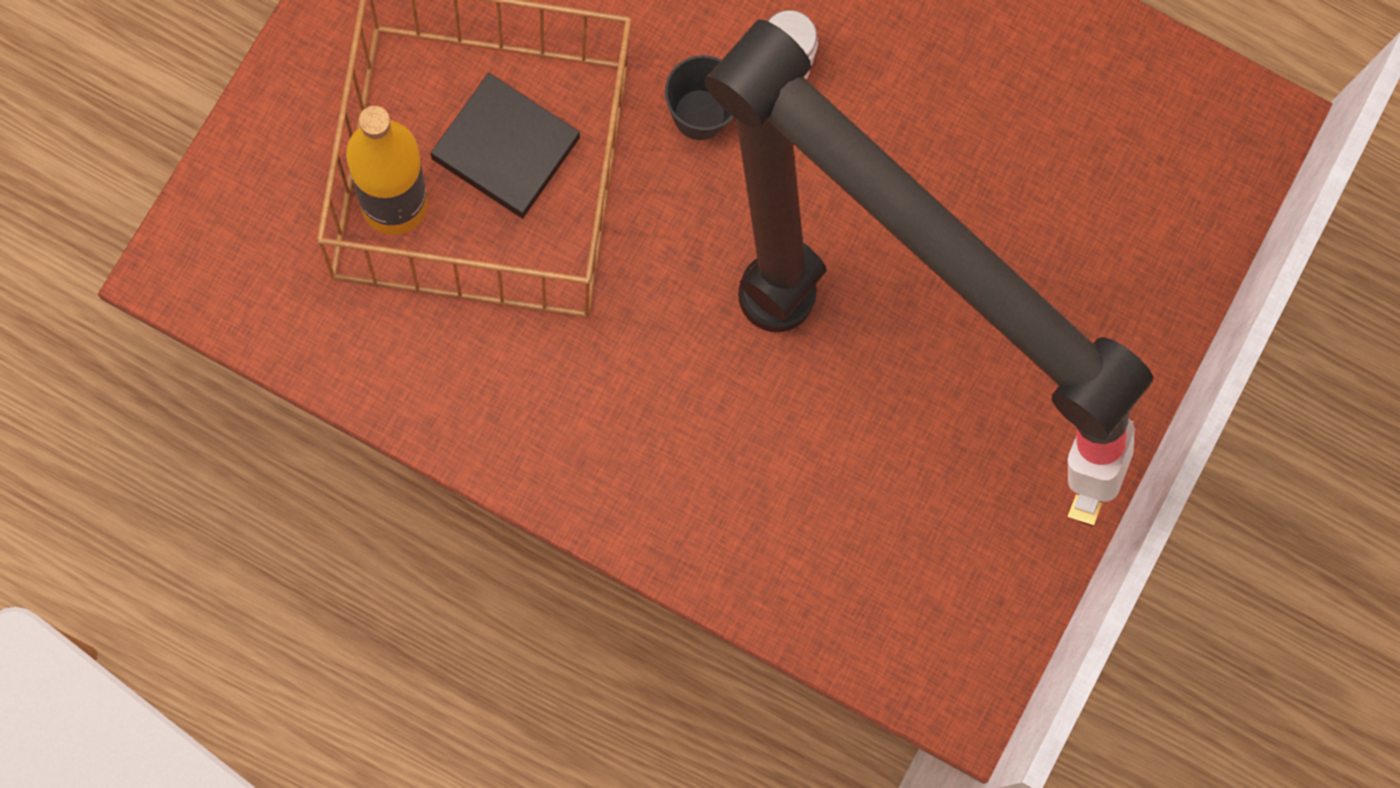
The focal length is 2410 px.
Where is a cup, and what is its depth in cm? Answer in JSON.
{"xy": [695, 99], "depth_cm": 277.7}
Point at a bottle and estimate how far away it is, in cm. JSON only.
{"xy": [387, 173], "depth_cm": 252.8}
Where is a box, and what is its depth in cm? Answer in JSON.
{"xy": [505, 145], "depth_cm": 272.9}
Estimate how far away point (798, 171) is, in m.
2.77
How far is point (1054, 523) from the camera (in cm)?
270.5
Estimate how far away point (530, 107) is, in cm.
274.0
